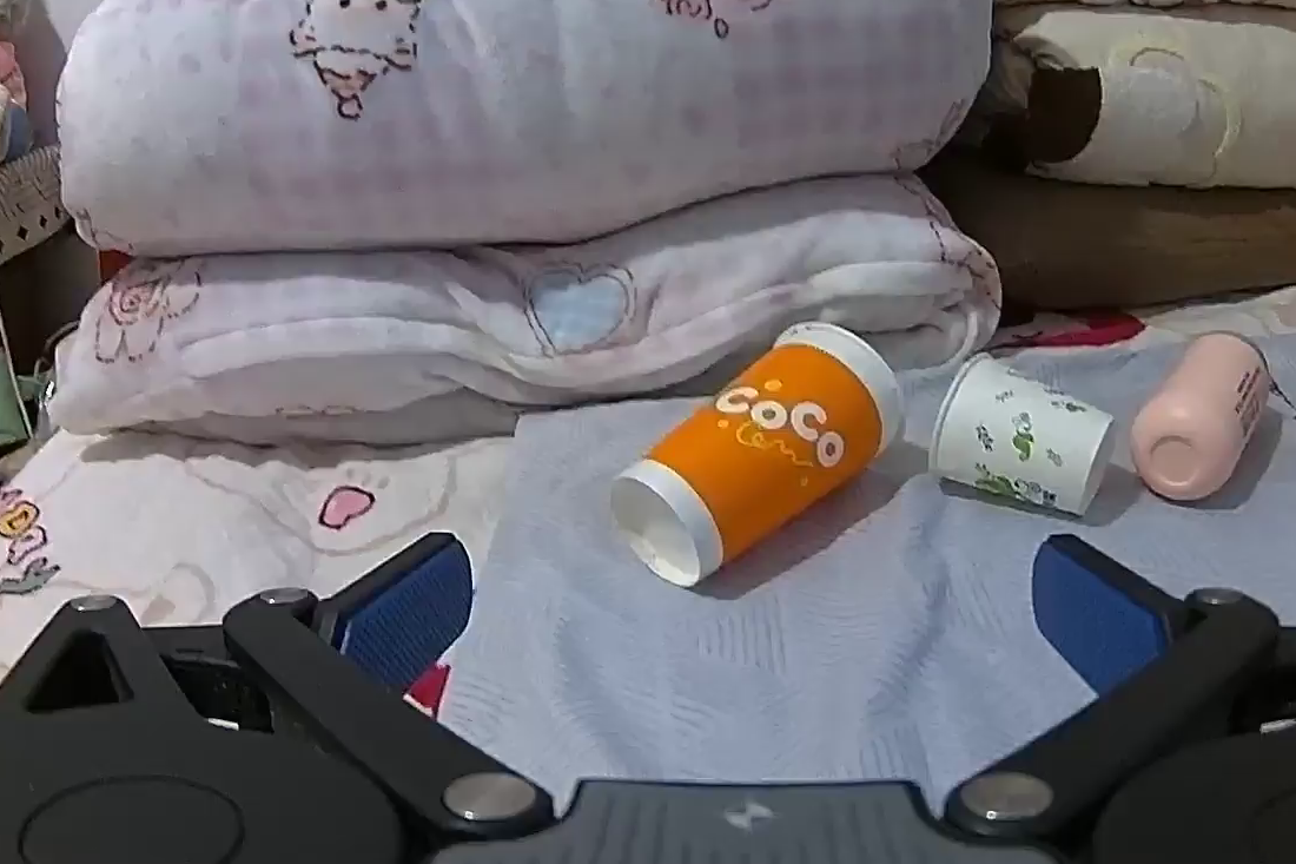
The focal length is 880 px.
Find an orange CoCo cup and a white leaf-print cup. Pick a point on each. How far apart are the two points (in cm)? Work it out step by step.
Orange CoCo cup: at (813, 414), depth ≈ 40.7 cm
White leaf-print cup: at (1010, 435), depth ≈ 41.0 cm
Difference in the image plane ≈ 9.7 cm
Depth difference = 41.0 - 40.7 = 0.3 cm
Total distance = sqrt(difference in the image plane^2 + depth difference^2) = sqrt(9.7^2 + 0.3^2) = 9.7 cm
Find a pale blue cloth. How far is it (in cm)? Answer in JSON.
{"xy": [872, 642], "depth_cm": 34.2}
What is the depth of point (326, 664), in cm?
7.8
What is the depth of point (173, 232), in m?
0.460
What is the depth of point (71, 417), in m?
0.463
